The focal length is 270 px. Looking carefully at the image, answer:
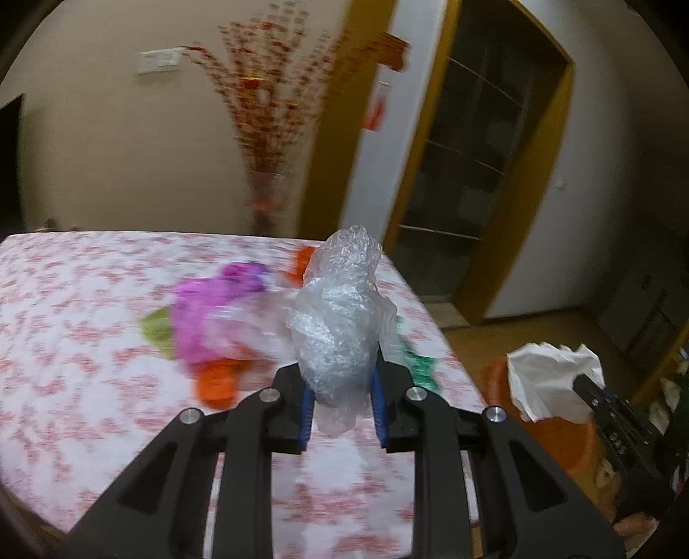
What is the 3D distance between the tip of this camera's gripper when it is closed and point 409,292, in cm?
41.3

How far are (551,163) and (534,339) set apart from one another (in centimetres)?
148.6

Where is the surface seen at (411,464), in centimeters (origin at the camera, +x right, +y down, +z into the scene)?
(7.2, 19.4, 22.4)

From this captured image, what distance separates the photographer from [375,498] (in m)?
0.186

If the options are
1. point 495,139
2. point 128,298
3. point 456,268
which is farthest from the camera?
point 456,268

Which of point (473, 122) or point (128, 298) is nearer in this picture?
point (128, 298)

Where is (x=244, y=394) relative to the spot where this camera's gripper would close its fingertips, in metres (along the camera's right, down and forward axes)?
(-0.106, 0.088, 0.123)

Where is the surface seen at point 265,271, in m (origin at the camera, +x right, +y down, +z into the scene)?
(-0.100, -0.012, 0.334)

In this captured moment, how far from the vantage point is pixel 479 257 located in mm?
1712

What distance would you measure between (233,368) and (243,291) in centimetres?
9.4

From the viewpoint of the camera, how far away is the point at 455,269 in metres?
1.809

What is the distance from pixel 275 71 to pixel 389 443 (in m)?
0.536

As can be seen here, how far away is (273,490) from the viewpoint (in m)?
0.175

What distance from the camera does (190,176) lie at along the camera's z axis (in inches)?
29.86

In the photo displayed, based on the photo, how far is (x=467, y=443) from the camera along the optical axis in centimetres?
6.2

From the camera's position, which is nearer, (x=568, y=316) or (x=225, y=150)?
(x=225, y=150)

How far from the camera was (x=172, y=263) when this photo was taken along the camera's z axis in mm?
410

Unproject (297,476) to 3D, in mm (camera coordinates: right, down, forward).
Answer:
(-42, 181, 194)

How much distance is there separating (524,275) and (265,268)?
199.6 cm

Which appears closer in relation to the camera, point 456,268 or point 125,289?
point 125,289

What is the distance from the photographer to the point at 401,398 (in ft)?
0.255

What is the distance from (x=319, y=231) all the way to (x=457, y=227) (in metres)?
1.030

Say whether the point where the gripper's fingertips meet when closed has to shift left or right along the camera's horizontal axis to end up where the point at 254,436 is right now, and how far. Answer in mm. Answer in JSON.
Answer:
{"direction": "left", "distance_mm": 23}

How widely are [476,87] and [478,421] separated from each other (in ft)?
5.418

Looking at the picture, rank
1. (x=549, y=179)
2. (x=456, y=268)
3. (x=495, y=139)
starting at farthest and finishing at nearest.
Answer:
1. (x=456, y=268)
2. (x=495, y=139)
3. (x=549, y=179)

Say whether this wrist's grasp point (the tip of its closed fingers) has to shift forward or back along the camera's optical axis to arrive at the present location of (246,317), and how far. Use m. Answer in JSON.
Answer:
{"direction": "forward", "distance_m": 0.136}

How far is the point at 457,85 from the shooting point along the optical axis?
3.352 feet
